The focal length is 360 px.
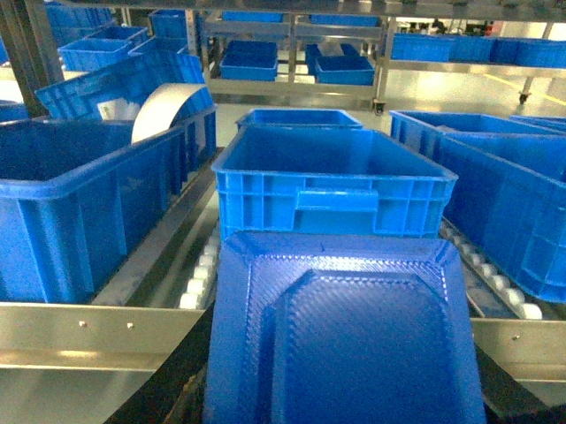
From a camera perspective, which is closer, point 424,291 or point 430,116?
point 424,291

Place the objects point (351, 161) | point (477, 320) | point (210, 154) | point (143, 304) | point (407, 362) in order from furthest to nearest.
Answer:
1. point (210, 154)
2. point (351, 161)
3. point (143, 304)
4. point (477, 320)
5. point (407, 362)

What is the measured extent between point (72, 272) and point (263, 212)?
0.239 m

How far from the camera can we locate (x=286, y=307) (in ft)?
0.210

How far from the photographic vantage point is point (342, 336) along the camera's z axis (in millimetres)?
63

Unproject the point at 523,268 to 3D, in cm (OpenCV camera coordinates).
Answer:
(33.4, 6.9, 50.9)

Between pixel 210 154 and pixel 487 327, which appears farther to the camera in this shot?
pixel 210 154

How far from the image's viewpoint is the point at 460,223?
706mm

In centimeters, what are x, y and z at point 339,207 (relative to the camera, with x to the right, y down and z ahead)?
(5.9, -1.6, 44.5)

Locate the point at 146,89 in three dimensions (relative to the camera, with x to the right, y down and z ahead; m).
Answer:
(-0.339, -0.306, 0.825)

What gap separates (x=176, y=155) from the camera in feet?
2.567

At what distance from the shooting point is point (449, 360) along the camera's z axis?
2.39 inches

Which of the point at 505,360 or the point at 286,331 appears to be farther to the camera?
the point at 505,360

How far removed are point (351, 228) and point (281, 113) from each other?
866 millimetres

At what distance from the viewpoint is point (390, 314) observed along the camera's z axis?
6.3 cm

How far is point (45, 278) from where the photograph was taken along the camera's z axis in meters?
0.399

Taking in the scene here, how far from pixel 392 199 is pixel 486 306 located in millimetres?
182

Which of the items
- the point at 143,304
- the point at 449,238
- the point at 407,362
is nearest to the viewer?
the point at 407,362

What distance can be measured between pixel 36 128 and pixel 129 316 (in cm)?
60.6

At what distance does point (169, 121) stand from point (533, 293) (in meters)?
0.716

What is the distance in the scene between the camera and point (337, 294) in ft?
0.212

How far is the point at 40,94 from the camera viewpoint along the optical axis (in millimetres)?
811

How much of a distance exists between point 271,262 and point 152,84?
34.82 inches
